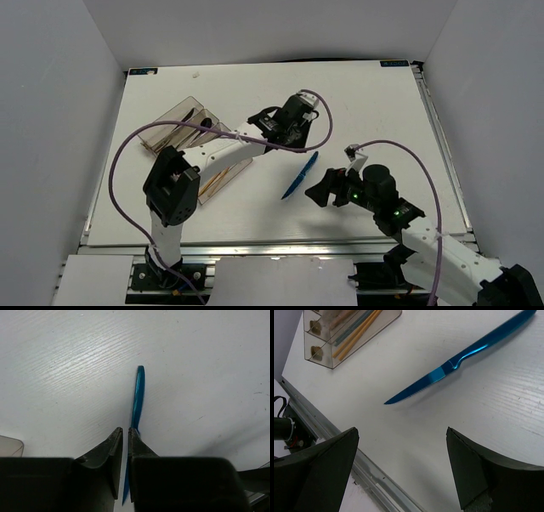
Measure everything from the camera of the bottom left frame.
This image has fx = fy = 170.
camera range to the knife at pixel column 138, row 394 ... 25.7 cm
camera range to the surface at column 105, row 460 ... 7.5 cm
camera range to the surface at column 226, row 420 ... 29.2 cm
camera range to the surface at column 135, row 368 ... 25.2 cm
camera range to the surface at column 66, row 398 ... 24.5 cm
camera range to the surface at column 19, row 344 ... 22.3 cm
